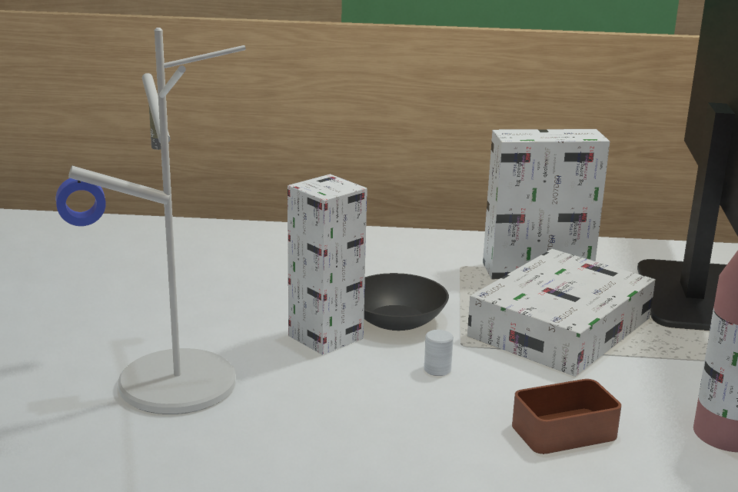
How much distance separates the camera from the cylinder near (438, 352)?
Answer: I'd estimate 1.22 metres.
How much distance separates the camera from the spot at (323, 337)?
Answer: I'd estimate 1.27 metres.
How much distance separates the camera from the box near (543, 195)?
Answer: I'd estimate 1.46 metres.
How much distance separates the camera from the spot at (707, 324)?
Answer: I'd estimate 1.36 metres.
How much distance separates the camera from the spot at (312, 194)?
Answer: I'd estimate 1.22 metres.
